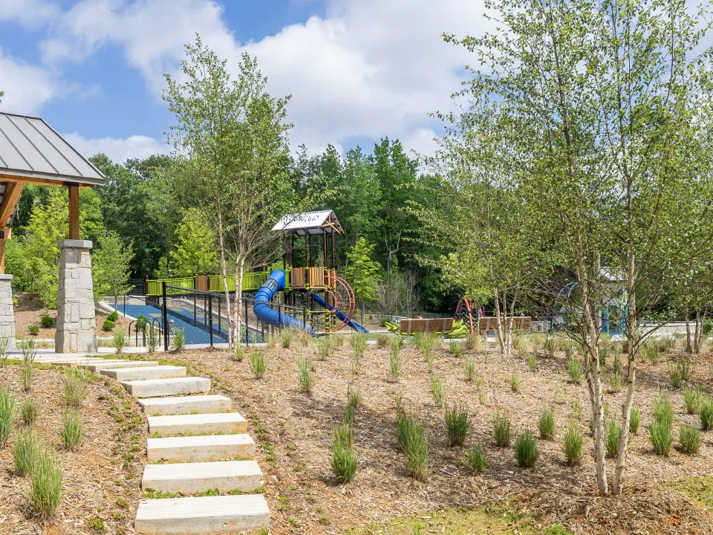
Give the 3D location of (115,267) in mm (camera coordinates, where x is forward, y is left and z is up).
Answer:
(24097, 10111, -16)

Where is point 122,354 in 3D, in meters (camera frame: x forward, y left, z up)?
(8.91, 3.62, -1.35)

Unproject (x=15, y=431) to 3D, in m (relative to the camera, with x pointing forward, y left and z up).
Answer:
(4.57, 2.74, -1.31)

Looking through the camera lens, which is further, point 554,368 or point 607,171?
point 554,368

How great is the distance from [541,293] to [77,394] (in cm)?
446

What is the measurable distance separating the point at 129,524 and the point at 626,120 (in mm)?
4921

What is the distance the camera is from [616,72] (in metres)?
5.01

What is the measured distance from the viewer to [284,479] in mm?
4758

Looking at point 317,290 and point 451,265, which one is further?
point 317,290

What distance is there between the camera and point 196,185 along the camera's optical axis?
444 inches

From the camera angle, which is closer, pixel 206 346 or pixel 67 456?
pixel 67 456

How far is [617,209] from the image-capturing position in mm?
4967

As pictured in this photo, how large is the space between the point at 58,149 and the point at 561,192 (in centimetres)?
849

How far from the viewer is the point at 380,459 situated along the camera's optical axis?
5318 millimetres

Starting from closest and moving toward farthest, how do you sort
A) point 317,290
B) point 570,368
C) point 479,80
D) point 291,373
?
point 479,80 < point 291,373 < point 570,368 < point 317,290

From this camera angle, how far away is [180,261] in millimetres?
30027

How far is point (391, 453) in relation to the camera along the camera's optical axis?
5479 millimetres

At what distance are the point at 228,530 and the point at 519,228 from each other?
145 inches

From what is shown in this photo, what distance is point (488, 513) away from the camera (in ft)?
15.2

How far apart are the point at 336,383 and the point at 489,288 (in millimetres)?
5052

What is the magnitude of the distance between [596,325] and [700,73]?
228 cm

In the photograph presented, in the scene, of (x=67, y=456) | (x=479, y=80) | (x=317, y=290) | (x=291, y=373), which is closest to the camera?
(x=67, y=456)

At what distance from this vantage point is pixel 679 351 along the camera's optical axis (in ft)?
47.8
